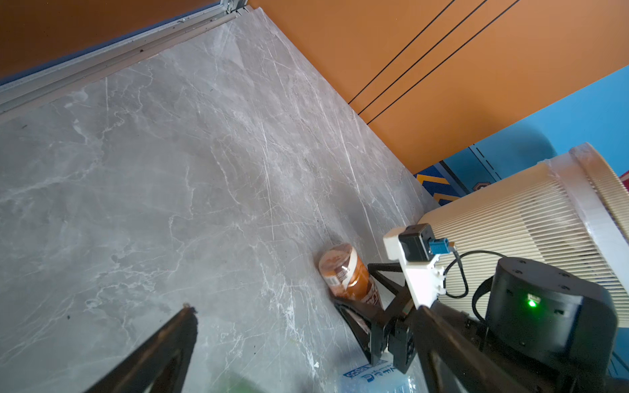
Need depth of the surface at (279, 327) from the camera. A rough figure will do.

about 0.28 m

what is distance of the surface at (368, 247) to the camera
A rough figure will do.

about 0.43 m

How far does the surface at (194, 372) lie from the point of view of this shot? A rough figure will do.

about 0.21 m

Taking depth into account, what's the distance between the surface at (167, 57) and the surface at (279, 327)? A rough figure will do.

about 0.38 m

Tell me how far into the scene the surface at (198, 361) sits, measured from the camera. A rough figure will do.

about 0.22 m

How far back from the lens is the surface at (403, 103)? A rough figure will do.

about 0.55 m

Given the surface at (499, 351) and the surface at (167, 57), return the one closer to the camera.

the surface at (499, 351)

